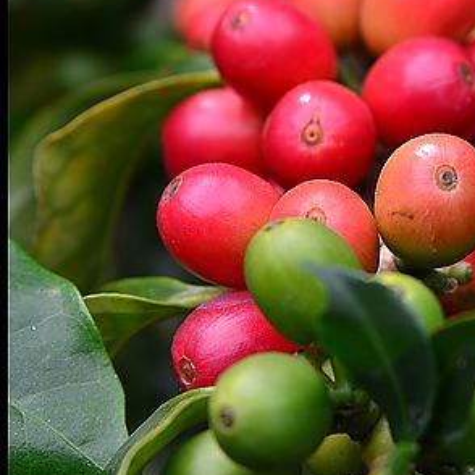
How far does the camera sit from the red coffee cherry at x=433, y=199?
21.9 cm
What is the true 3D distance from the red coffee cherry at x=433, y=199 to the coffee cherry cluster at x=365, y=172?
3.0 cm
